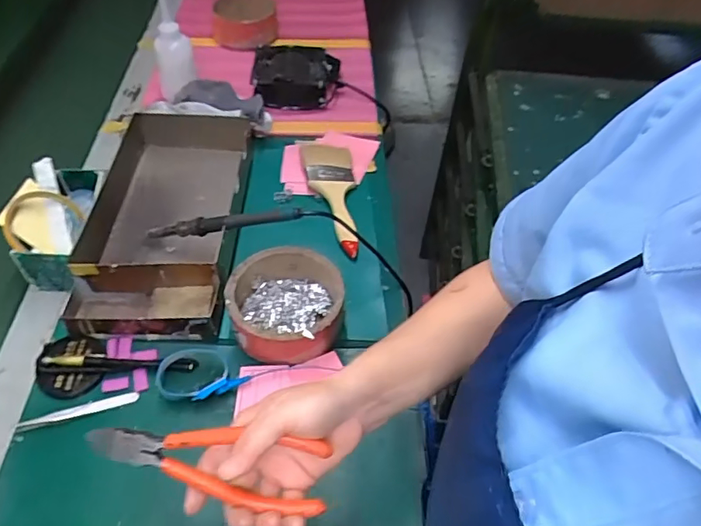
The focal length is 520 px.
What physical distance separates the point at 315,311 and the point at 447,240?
880 mm

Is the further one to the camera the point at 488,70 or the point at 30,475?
the point at 488,70

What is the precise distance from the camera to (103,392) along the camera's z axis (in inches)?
20.01

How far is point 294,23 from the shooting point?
1.048m

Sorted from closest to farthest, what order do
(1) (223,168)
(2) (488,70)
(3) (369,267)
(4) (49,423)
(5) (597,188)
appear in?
(5) (597,188) → (4) (49,423) → (3) (369,267) → (1) (223,168) → (2) (488,70)

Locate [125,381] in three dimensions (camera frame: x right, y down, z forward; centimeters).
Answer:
(-23.1, 12.1, 51.6)

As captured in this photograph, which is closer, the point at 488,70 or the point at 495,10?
the point at 495,10

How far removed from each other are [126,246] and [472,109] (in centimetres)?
77.9

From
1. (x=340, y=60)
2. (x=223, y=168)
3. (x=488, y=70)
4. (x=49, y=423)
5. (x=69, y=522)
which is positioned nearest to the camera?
(x=69, y=522)

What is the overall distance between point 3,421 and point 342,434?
36.5 centimetres

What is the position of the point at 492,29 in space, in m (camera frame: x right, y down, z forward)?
(0.266, -0.440, 0.988)

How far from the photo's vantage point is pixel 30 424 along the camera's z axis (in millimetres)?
476

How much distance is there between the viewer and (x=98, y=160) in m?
0.759

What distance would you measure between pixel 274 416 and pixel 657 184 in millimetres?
234

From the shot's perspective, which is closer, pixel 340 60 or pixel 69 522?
pixel 69 522

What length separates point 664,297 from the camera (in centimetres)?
18.4

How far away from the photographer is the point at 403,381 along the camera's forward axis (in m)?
0.357

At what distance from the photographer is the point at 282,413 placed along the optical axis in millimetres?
308

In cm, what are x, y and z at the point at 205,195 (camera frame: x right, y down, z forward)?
(-20.0, -9.3, 69.8)

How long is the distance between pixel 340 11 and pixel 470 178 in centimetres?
47.5

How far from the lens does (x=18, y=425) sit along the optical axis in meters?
0.471

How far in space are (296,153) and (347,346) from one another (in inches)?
12.42

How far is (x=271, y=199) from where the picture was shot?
696mm
